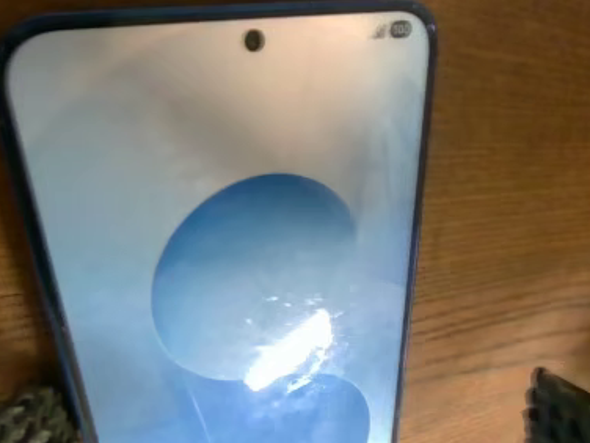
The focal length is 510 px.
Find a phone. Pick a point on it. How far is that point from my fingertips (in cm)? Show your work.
Where the fingertips would meet: pixel (297, 405), depth ≈ 9.5 cm
Phone: pixel (214, 131), depth ≈ 8.0 cm
Forward = object depth − fingertip depth = 8.0 − 9.5 = -1.5 cm
Right of the fingertips ≈ -1.3 cm
Down from the fingertips ≈ -4.8 cm
Straight-line distance = √(forward² + right² + down²) = √((-1.5)² + (-1.3)² + (-4.8)²) = 5.2 cm
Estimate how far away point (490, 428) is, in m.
0.183
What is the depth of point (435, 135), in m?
0.117
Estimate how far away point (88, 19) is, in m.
0.070
